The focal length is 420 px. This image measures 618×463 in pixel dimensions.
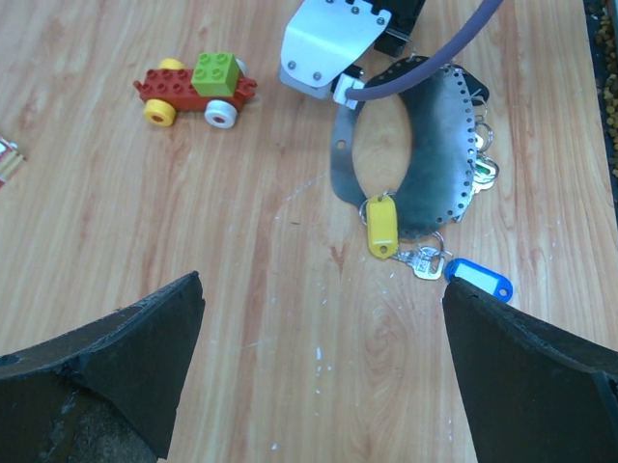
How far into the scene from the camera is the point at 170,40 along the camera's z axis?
1.485ft

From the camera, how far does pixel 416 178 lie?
1.078 ft

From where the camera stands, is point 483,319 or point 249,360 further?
point 249,360

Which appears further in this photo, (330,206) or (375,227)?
(330,206)

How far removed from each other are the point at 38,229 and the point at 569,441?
448 mm

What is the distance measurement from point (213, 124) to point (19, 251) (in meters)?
0.216

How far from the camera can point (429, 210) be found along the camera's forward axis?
0.316 meters

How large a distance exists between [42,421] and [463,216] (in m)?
0.301

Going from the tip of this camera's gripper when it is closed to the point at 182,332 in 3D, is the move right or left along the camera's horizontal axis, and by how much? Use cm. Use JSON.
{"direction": "left", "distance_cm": 4.3}

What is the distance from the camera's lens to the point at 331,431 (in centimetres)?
28.5

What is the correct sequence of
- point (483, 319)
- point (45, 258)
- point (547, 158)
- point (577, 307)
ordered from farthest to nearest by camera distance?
1. point (45, 258)
2. point (547, 158)
3. point (577, 307)
4. point (483, 319)

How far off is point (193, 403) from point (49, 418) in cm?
26.8

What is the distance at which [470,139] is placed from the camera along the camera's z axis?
12.83 inches

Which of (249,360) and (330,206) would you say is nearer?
(249,360)

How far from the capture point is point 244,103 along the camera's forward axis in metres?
0.400

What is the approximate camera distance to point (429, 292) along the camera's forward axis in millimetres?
303

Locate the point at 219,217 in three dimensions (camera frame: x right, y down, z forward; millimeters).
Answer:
(-76, -12, 363)

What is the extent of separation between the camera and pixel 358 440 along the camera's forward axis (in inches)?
10.99

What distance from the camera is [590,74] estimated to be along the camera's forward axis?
13.20 inches

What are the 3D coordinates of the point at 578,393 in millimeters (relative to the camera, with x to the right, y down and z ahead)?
(47, 28, 69)

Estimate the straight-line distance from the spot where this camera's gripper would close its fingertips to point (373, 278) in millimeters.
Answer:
173

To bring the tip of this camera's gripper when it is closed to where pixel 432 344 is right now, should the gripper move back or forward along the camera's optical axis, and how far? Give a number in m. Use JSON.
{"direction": "forward", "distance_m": 0.141}

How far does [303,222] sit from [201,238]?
0.090 metres

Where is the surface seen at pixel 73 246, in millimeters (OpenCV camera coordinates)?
(-212, 14, 385)

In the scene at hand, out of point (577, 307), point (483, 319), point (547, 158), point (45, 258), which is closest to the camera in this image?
point (483, 319)

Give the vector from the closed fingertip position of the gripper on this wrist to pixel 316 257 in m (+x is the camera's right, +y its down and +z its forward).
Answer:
(0.001, 0.002, 0.183)

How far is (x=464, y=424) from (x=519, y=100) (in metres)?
0.258
